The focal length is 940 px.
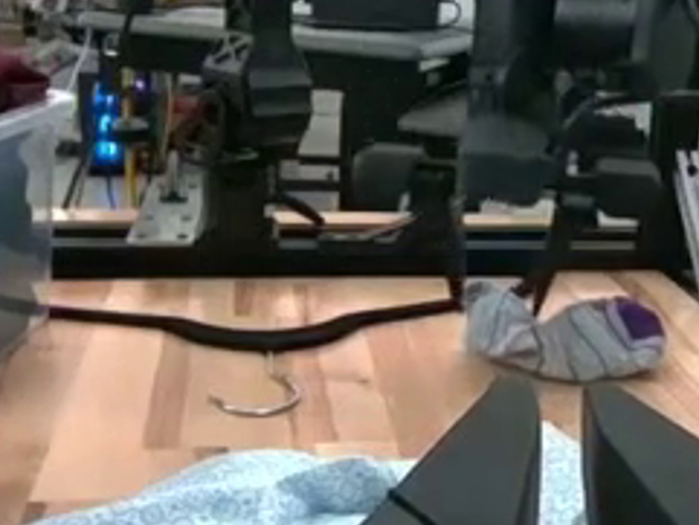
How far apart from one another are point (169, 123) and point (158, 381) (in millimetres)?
248

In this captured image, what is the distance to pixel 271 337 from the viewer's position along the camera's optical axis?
2.092 ft

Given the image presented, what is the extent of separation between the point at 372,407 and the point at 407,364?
0.213 feet

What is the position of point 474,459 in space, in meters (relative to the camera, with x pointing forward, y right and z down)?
(0.082, 0.011, 0.017)

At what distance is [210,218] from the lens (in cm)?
76.2

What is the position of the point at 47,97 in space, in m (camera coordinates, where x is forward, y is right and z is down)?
(0.630, -0.190, -0.106)

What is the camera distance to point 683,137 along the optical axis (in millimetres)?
778

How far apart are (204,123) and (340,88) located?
0.47 m

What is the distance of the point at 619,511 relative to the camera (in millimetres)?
85

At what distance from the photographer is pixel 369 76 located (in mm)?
1167

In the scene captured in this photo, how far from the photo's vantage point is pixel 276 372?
1.965ft

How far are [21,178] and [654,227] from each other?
50.7 cm

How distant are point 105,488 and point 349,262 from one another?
0.34 m

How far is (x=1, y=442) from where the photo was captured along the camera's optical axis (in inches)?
20.20

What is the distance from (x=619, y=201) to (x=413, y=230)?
250mm

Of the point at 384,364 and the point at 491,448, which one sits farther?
the point at 384,364

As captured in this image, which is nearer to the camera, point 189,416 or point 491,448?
point 491,448

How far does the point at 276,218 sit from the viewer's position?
0.81 m

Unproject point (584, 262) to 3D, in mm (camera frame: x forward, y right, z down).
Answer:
(814, 209, 0)

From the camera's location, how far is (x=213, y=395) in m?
0.57
